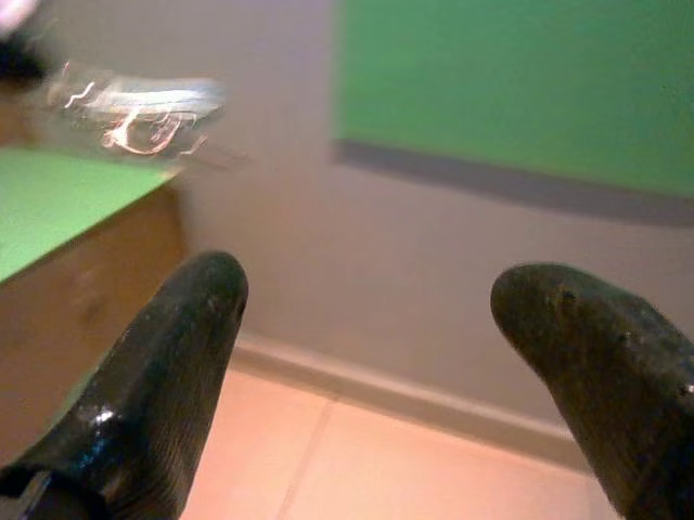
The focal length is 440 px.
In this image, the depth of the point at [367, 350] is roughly 89.8 cm.
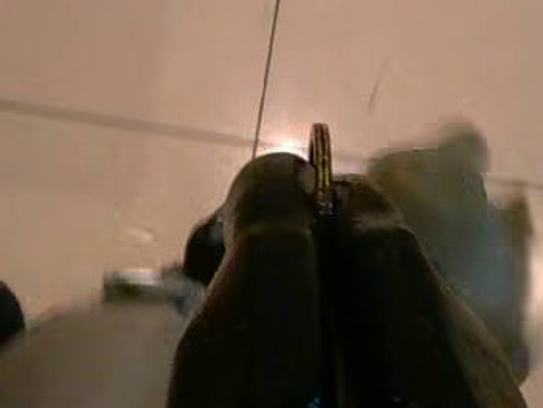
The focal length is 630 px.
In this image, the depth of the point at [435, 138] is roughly 58.3 cm.
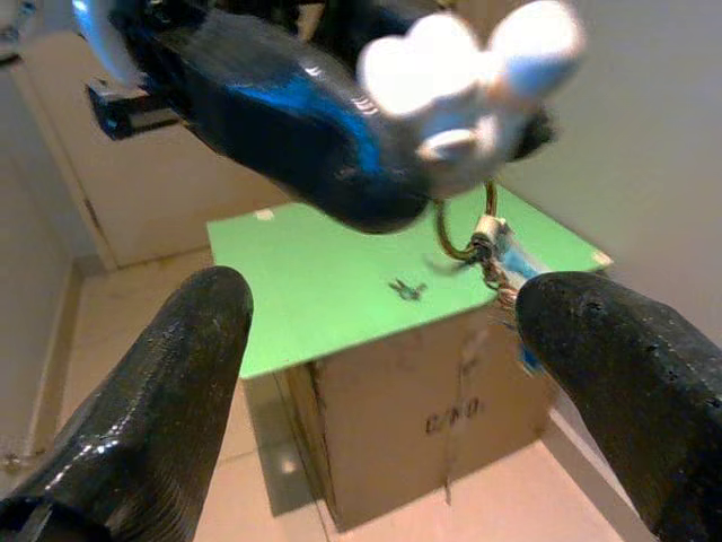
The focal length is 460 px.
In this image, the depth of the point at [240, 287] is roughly 9.5 cm.
